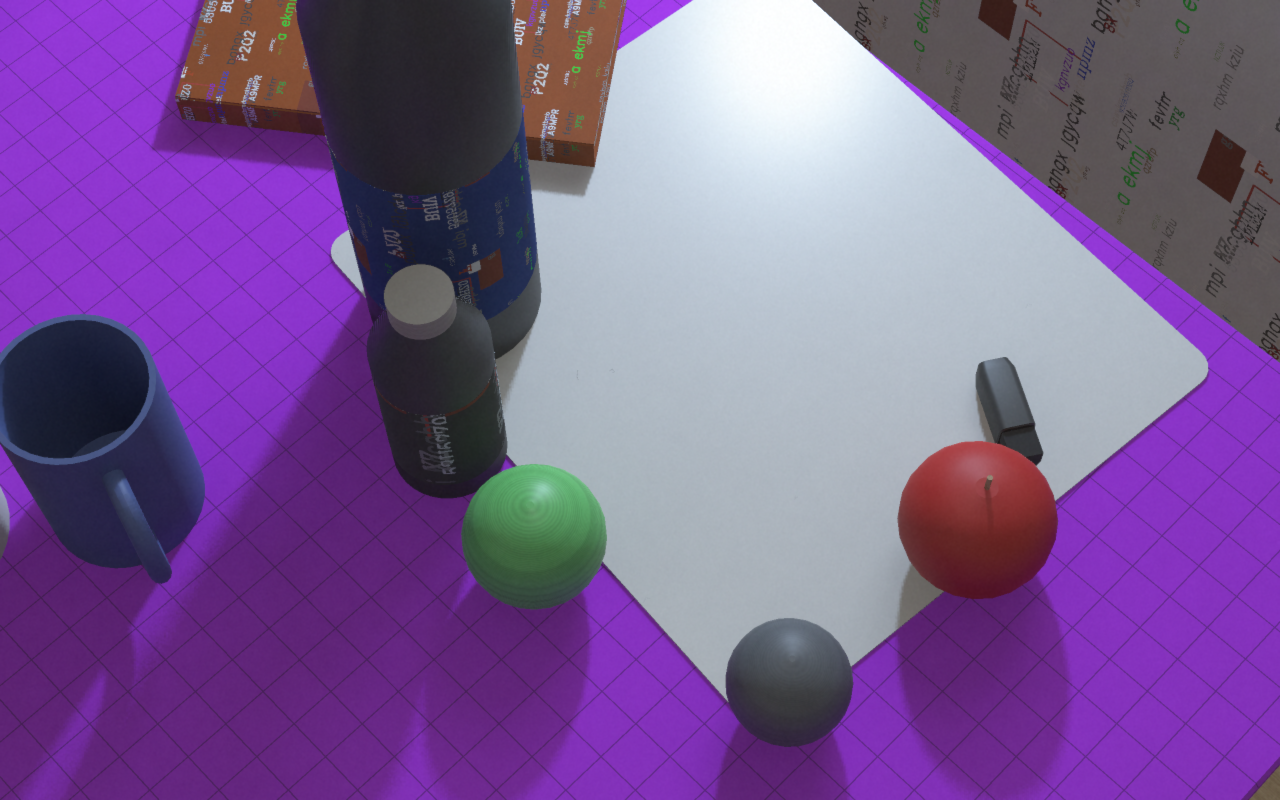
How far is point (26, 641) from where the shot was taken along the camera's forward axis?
38.40 inches

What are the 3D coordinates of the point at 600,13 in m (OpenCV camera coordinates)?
(-0.021, -0.207, 1.121)

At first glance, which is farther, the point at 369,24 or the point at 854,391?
the point at 854,391

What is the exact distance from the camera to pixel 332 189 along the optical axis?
3.590 ft

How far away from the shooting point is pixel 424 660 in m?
0.968

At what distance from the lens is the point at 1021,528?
36.52 inches

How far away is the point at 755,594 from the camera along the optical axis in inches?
38.59

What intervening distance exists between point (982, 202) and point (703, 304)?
15.8 centimetres

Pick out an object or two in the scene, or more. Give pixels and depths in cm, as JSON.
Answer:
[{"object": "ball", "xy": [789, 682], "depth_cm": 90.1}]

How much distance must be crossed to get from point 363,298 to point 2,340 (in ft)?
0.598

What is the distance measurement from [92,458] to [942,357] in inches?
16.28

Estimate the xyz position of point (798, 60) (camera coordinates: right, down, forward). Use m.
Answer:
(0.086, -0.183, 1.128)

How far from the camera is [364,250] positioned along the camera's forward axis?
38.16 inches

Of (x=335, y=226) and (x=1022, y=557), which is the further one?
(x=335, y=226)

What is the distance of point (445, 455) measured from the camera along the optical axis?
0.966 metres

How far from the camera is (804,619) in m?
0.974

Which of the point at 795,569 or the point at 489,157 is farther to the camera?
the point at 795,569

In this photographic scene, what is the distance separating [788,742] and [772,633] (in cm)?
4.8
